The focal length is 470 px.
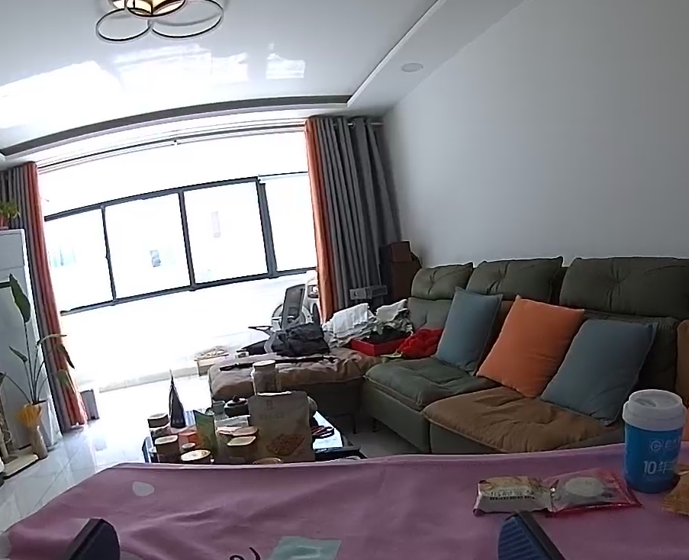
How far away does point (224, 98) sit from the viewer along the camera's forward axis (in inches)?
128.27

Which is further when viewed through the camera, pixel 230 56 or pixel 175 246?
pixel 175 246

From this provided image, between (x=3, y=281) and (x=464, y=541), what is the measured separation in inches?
139.41

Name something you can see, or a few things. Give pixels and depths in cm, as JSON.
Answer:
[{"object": "pale snack wrapper", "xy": [513, 495], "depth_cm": 31.3}, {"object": "pink flowered cloth", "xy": [380, 513], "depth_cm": 32.4}, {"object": "white lid", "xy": [655, 407], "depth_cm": 30.0}, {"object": "red wrapper", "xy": [590, 491], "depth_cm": 30.5}]

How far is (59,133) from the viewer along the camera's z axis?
2985mm

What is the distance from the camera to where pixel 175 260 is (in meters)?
4.826

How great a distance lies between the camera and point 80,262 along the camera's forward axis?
4.470 m

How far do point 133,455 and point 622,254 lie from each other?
2.845 m

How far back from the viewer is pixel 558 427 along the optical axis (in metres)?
1.231

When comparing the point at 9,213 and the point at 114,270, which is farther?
the point at 114,270

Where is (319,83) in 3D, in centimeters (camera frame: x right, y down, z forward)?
(-15.9, -148.5, 329.4)

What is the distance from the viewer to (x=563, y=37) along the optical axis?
180.8 cm

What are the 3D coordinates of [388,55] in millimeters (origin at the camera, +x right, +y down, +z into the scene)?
(302, -1482, 2803)

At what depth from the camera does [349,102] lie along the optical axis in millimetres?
3607

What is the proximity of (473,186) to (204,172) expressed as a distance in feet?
9.690

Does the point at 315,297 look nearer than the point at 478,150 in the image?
No

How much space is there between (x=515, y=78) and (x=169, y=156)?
3121mm

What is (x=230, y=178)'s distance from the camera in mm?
4903
